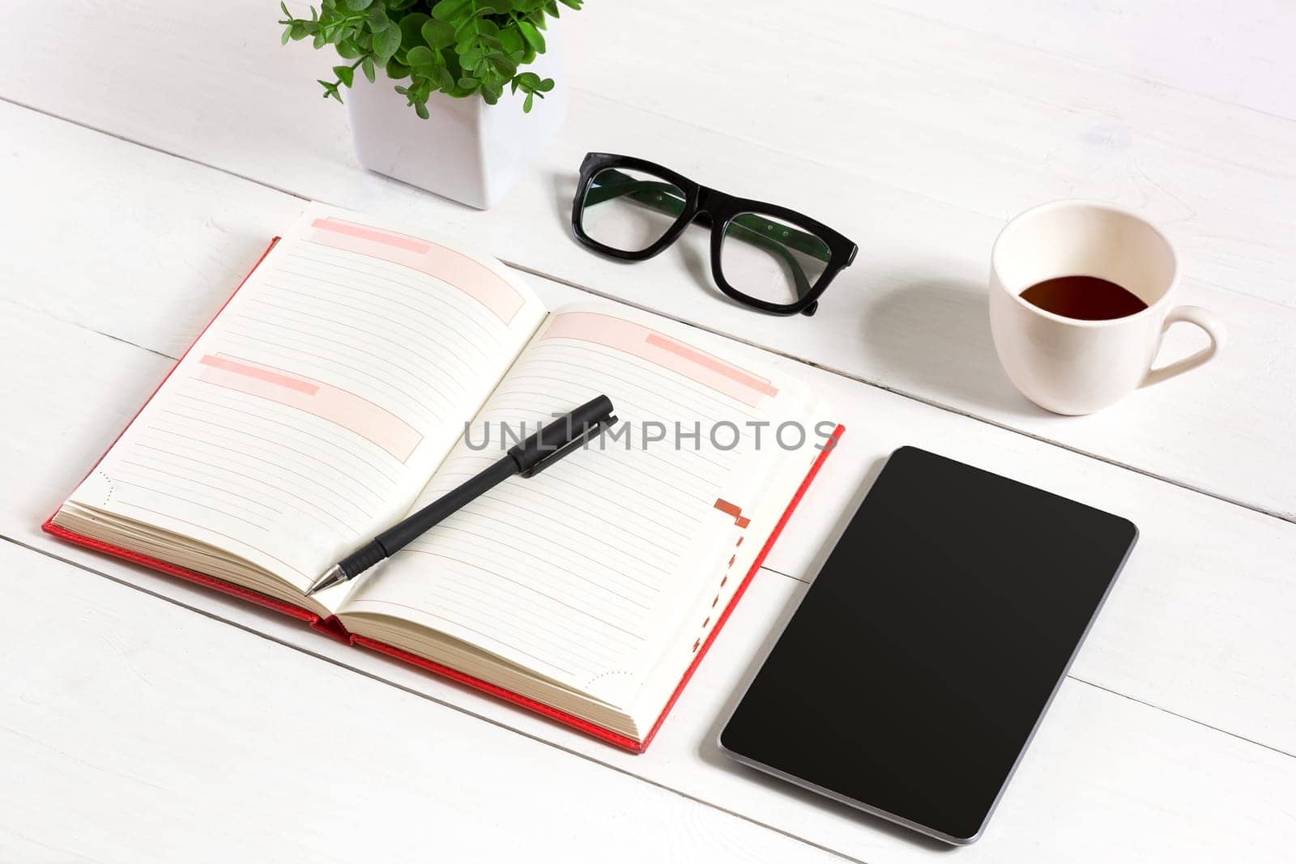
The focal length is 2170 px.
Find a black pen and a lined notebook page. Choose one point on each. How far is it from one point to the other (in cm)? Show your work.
Black pen: at (470, 490), depth ~ 90.8 cm
Lined notebook page: at (317, 395), depth ~ 94.0 cm
Gap across the image ~ 7.9 cm
Depth gap = 94.0 - 90.8 = 3.2 cm
Total distance = sqrt(gap across the image**2 + depth gap**2) = sqrt(7.9**2 + 3.2**2) = 8.5 cm
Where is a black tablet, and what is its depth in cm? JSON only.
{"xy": [931, 645], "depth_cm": 89.3}
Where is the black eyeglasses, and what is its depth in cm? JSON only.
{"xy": [738, 228], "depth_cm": 105.2}
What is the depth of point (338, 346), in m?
0.958
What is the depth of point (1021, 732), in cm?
87.1
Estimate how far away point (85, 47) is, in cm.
114.3
